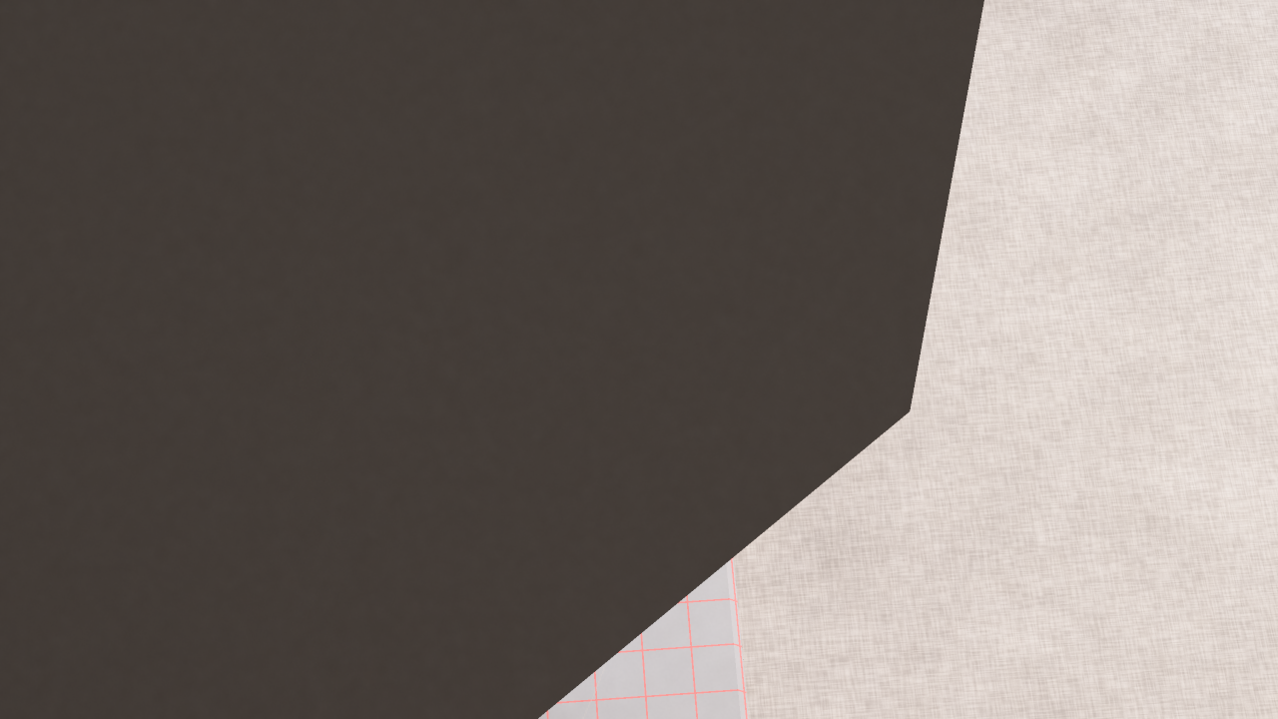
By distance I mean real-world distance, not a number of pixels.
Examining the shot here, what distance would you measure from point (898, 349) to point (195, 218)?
0.201 metres

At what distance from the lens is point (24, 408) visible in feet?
0.730

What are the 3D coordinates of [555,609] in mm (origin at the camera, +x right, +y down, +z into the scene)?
(-14, 42, 368)

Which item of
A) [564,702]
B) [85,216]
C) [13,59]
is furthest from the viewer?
[564,702]

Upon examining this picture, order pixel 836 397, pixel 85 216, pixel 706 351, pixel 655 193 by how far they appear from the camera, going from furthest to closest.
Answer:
1. pixel 836 397
2. pixel 706 351
3. pixel 655 193
4. pixel 85 216

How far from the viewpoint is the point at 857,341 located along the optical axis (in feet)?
1.251

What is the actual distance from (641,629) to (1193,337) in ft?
3.432

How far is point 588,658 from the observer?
0.397 meters

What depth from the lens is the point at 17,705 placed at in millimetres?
263

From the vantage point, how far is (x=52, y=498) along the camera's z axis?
0.779ft

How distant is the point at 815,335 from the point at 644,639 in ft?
0.589

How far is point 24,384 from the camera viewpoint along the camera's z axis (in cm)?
22.0

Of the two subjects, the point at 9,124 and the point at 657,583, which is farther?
the point at 657,583

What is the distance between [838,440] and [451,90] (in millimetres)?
189

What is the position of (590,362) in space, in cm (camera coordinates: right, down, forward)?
(-0.7, 0.1, 31.0)

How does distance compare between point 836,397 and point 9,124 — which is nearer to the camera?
point 9,124

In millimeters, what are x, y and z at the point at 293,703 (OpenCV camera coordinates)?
(-50, 50, 319)

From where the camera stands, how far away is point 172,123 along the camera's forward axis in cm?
20.8

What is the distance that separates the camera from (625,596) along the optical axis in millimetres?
388

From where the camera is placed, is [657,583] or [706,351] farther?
[657,583]

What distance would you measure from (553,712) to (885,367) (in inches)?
6.19

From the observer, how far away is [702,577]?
411 millimetres

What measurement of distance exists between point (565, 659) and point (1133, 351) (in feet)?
3.446
